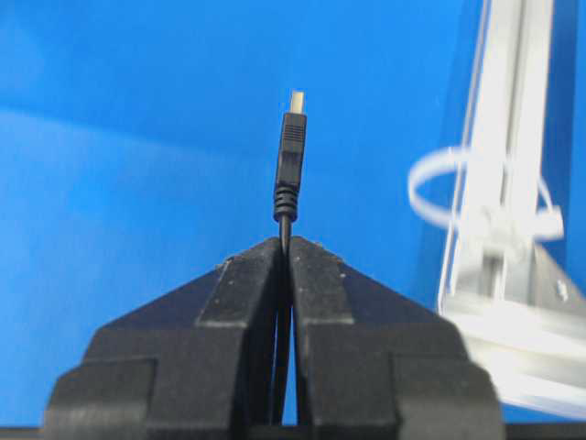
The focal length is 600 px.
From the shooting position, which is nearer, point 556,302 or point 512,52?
point 556,302

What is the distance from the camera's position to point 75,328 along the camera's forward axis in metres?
0.245

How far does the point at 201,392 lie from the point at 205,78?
26.2cm

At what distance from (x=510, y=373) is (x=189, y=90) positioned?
0.201 metres

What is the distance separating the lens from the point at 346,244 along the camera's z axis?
261 mm

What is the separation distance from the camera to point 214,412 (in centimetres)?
6.3

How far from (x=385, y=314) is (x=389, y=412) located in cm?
2.3

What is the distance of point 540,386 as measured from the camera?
0.667ft

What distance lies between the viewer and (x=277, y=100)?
30.0 cm

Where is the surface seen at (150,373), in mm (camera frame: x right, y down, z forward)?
(-16, 17, 69)

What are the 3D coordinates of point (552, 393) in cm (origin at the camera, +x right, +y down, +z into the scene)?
(9.0, 5.6, 20.2)

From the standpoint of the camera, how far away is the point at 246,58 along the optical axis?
12.33 inches

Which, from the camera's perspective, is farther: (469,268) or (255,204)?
(255,204)

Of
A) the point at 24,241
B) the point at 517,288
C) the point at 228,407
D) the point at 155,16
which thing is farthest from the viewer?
the point at 155,16

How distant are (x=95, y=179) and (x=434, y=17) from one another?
0.645 feet

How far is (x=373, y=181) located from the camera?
0.276 meters

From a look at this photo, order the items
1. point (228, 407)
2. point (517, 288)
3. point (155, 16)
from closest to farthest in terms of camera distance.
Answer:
point (228, 407)
point (517, 288)
point (155, 16)

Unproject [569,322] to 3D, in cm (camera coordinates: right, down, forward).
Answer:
(10.2, 3.4, 21.6)

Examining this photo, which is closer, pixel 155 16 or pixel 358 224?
pixel 358 224

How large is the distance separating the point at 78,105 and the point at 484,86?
19.7 centimetres

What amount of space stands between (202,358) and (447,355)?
3.0 centimetres

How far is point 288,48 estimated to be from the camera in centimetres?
31.5

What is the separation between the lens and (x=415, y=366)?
71 mm
